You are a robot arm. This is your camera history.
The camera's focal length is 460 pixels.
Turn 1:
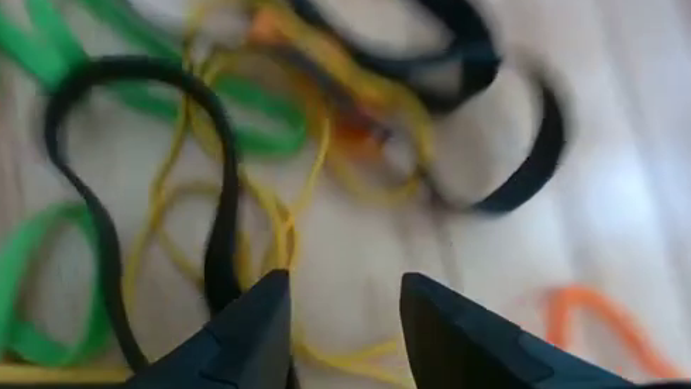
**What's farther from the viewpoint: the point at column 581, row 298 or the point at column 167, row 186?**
the point at column 581, row 298

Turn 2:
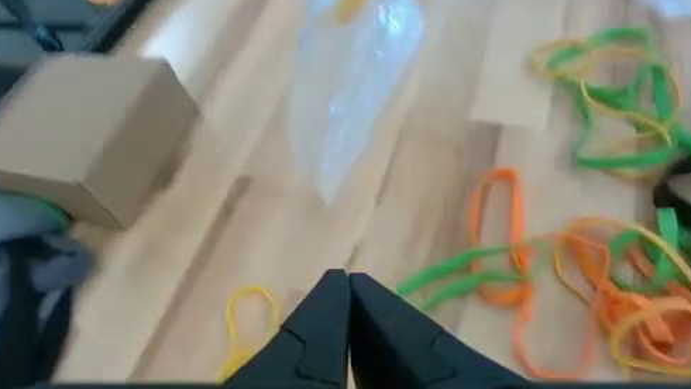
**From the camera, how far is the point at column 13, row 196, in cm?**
about 27.0cm

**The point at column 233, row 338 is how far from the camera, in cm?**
about 22.6cm

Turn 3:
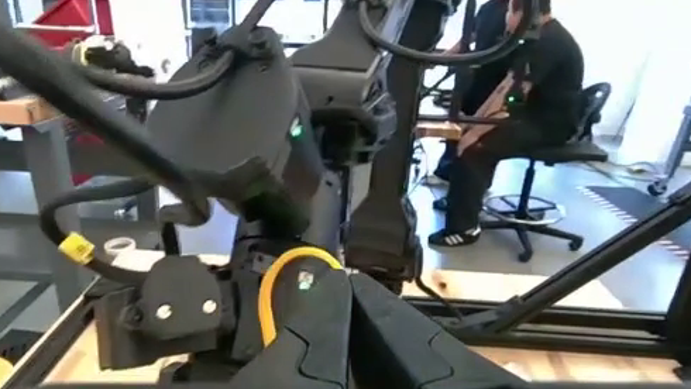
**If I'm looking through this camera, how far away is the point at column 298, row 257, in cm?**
about 22.1cm

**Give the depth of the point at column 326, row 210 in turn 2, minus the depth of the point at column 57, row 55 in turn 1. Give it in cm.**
15.8cm

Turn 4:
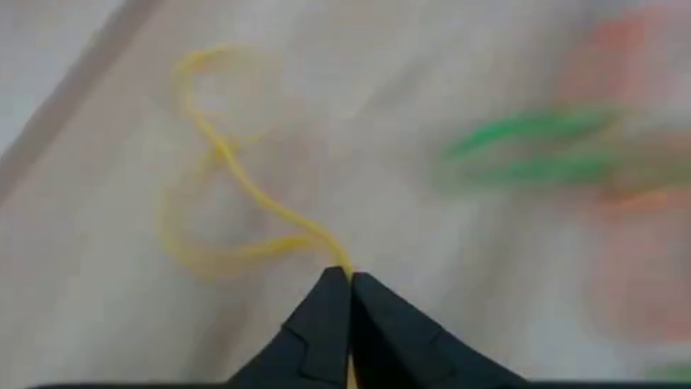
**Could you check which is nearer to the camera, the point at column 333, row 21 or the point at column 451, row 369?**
the point at column 451, row 369

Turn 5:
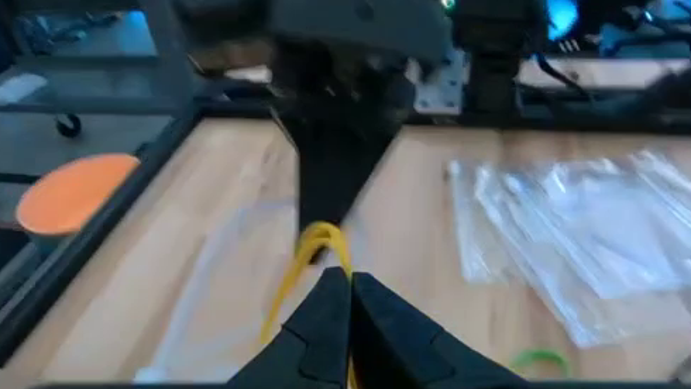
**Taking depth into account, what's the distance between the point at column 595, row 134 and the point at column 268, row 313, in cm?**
about 40.2cm

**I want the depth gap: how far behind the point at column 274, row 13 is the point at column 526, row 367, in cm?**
about 17.4cm

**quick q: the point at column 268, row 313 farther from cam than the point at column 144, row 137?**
no

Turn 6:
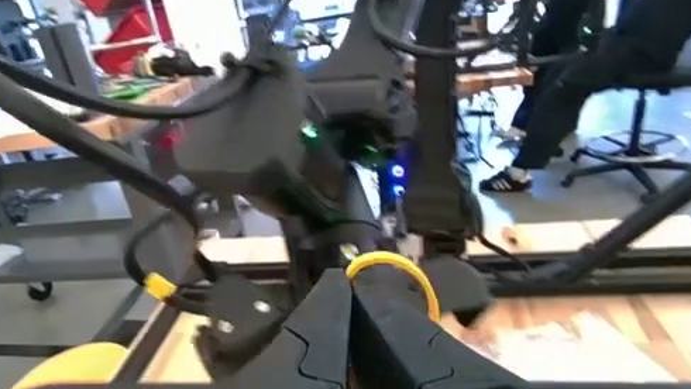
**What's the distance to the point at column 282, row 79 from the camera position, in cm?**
about 21.1cm

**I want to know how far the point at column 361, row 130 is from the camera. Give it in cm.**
about 26.1cm

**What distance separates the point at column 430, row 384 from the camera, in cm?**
about 5.8cm

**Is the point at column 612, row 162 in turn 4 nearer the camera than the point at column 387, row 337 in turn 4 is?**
no

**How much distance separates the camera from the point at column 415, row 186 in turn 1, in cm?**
about 13.9cm

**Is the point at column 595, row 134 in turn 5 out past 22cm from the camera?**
yes

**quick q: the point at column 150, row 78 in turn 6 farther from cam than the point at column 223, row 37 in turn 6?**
no

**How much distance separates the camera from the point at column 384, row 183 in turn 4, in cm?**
about 13.8cm

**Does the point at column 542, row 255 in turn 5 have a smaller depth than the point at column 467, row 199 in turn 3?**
yes

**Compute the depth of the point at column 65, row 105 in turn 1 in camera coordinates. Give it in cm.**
about 10.5cm

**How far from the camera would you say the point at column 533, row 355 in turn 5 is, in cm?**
about 31.9cm

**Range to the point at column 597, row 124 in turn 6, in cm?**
about 321.1cm

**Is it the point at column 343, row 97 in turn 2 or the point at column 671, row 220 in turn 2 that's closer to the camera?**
the point at column 671, row 220 in turn 2

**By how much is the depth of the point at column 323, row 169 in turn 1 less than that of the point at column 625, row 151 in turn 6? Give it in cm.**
263.8cm

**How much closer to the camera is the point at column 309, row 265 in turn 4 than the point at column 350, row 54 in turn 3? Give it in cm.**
16.7cm

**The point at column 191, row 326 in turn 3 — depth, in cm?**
about 18.1cm

